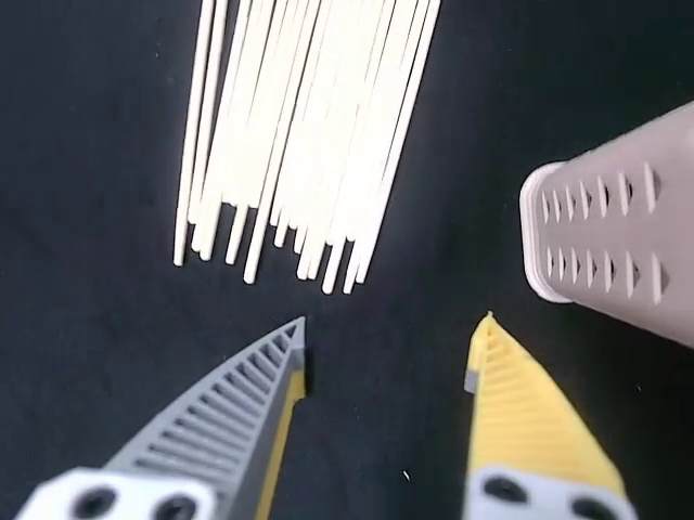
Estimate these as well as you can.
How far from the camera would you say pixel column 99, row 451 is? [inches]
=> 11.4in.
Give the depth of pixel column 396, row 313 relative to the camera. [inches]
=> 10.6in.
Estimate, in the real 3D scene, the distance from pixel column 174, row 251 to pixel column 503, row 316. [inches]
=> 7.3in.
Can you tell how far pixel column 521, row 161 is from the camera? [inches]
=> 10.2in.
